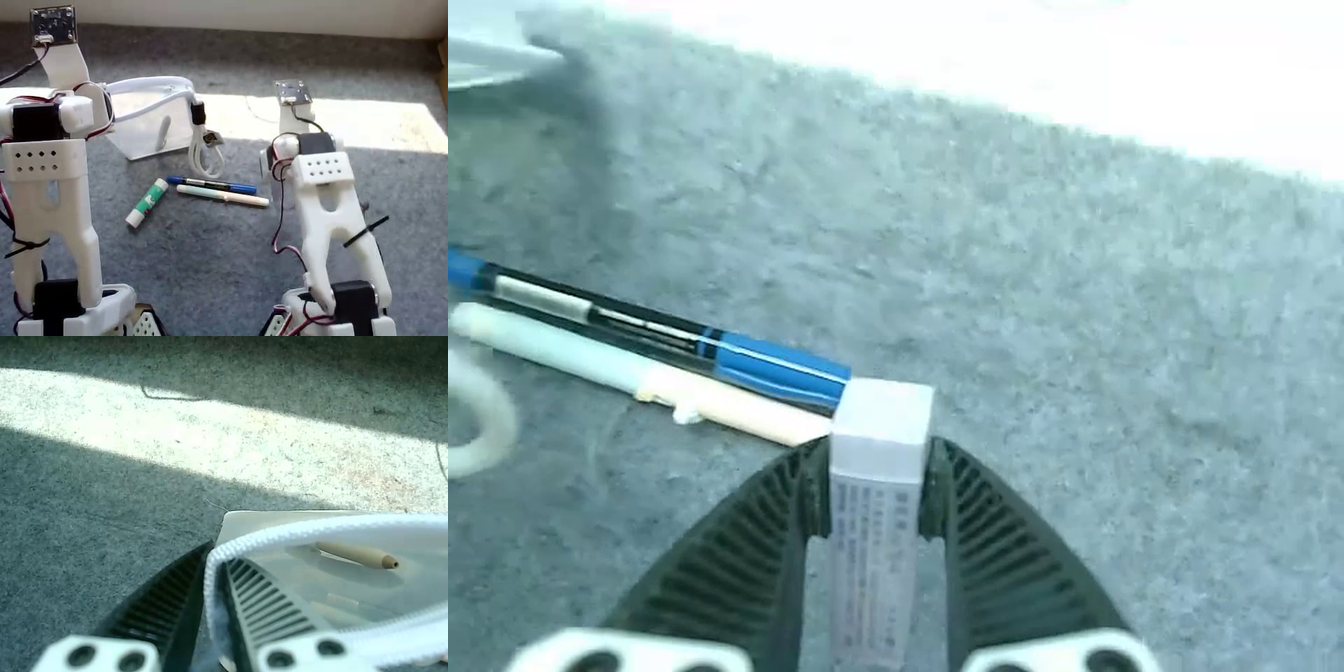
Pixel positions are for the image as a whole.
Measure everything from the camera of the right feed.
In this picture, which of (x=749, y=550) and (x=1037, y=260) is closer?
(x=749, y=550)

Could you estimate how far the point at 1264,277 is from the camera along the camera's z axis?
0.194 metres

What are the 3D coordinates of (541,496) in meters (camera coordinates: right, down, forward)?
(-0.121, 0.052, 0.206)

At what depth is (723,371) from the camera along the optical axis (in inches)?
7.51

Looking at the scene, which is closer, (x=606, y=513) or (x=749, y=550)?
(x=749, y=550)

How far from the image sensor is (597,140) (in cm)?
19.3

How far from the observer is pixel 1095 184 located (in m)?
0.192

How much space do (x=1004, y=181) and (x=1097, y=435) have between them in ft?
0.279

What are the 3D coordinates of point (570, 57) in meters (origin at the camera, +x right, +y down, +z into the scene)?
(-0.103, -0.084, 0.190)

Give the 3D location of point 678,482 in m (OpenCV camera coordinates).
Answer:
(-0.076, 0.047, 0.205)

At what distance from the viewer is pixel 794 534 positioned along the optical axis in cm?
10.1

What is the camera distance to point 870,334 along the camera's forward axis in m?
0.199

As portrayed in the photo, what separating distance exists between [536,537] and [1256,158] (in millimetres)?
256

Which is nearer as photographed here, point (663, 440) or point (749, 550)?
point (749, 550)

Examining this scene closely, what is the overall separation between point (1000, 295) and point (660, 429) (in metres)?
0.117

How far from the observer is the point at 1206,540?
20.4 centimetres

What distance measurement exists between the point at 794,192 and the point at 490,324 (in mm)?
100

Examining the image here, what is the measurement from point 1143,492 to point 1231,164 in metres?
0.105

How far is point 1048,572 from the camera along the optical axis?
9.0 centimetres

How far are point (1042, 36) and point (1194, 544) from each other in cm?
16.5

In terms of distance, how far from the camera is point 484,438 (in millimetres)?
204
